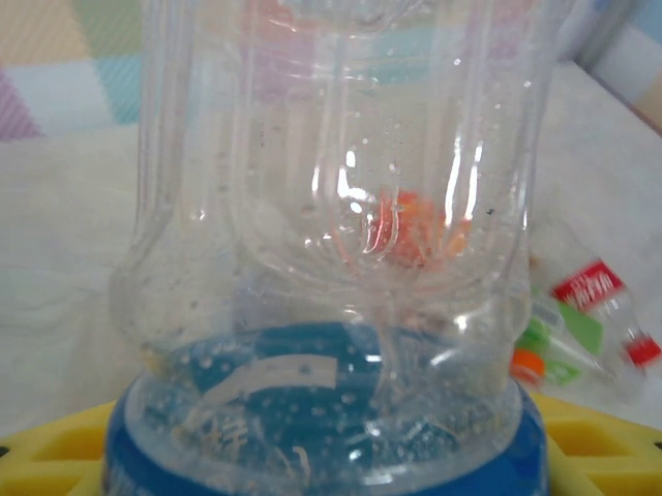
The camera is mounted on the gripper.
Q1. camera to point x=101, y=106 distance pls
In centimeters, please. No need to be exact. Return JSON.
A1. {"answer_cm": 49}

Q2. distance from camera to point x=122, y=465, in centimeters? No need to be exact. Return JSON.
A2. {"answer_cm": 6}

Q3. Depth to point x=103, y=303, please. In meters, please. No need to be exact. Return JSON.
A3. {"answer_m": 0.37}

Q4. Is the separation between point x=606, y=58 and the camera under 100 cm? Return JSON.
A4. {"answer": true}

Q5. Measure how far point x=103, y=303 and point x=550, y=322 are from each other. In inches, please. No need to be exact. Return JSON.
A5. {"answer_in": 15}

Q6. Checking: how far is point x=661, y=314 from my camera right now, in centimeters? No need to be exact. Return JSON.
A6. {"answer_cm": 42}

